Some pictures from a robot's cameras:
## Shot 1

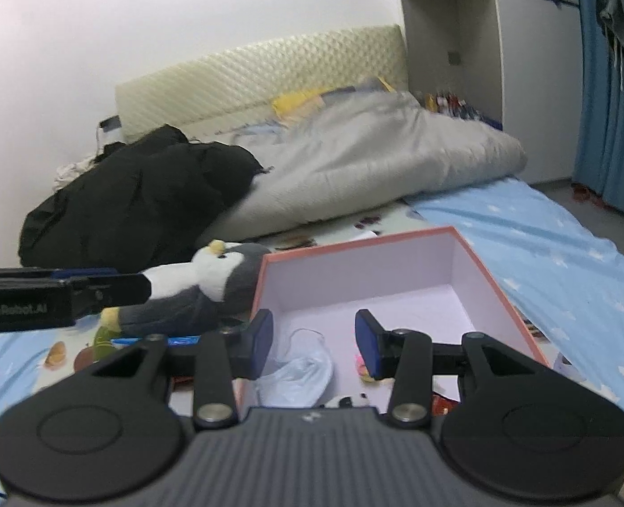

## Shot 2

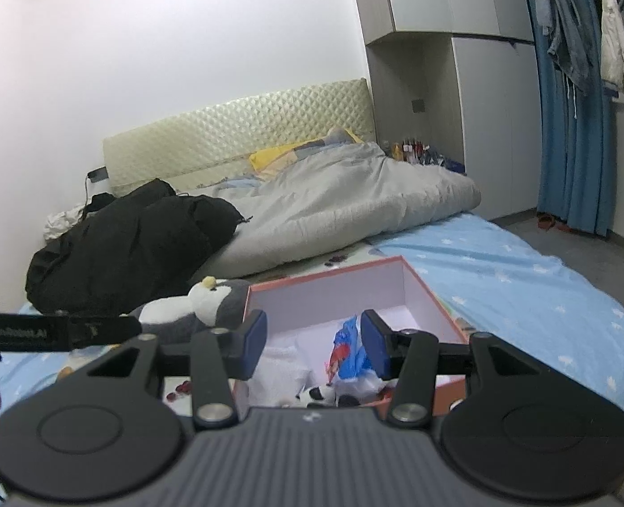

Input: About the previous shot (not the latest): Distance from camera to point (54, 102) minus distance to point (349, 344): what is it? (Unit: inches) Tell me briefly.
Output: I'd say 41.9 in.
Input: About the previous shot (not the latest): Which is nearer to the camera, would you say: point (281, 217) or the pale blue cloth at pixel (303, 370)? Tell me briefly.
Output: The closer one is the pale blue cloth at pixel (303, 370).
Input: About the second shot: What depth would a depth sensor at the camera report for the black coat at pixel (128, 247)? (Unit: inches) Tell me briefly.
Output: About 30.7 in.
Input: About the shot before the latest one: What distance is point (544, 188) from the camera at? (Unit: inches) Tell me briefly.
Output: Roughly 70.5 in from the viewpoint.
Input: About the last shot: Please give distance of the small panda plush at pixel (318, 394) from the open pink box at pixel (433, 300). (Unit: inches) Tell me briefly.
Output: That's roughly 8.9 in.
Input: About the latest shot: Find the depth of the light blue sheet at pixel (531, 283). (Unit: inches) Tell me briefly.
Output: Somewhere near 24.5 in.
